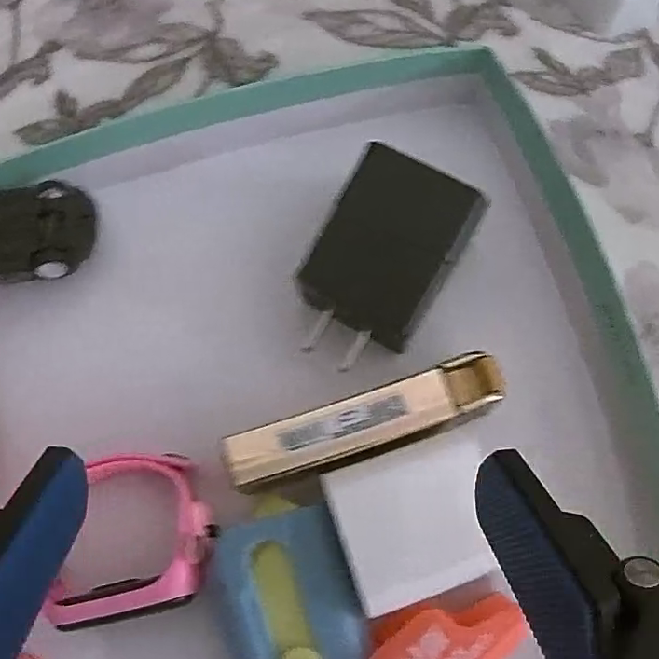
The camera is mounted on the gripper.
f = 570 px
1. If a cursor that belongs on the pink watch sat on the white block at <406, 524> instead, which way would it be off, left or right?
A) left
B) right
B) right
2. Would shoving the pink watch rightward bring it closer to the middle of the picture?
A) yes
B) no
A) yes
